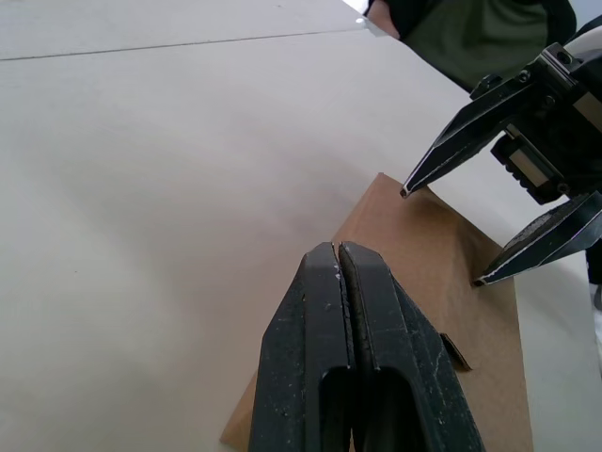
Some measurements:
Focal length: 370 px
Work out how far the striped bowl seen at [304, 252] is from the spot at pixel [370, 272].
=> I don't see any striped bowl in this image.
